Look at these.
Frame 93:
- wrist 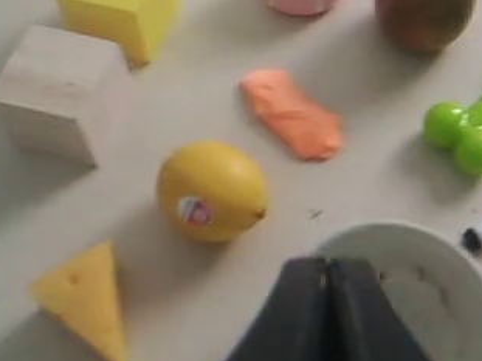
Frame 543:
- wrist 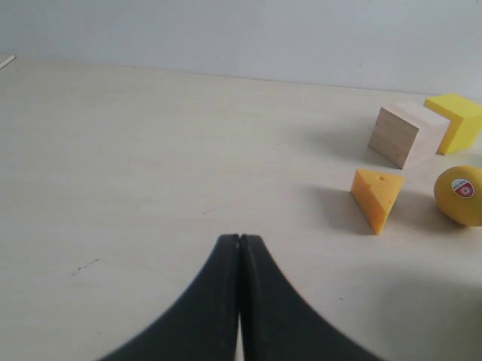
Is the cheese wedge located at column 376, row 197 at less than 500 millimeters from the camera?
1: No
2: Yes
2
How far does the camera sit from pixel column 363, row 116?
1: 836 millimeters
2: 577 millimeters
2
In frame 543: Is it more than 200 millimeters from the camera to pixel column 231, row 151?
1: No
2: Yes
2
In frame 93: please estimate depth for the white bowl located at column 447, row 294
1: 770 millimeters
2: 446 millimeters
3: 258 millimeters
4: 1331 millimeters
2
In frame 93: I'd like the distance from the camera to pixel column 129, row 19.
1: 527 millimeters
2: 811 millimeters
1
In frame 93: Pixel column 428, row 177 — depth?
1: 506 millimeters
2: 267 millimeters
1
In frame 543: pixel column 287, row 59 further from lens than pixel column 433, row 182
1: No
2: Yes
2
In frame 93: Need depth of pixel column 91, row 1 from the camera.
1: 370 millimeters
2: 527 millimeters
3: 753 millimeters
2
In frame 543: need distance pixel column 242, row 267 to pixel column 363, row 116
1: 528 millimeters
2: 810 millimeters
1
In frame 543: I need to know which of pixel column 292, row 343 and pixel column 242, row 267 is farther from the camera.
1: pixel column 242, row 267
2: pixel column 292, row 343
1
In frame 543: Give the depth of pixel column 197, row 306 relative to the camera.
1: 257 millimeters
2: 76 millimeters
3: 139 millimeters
2
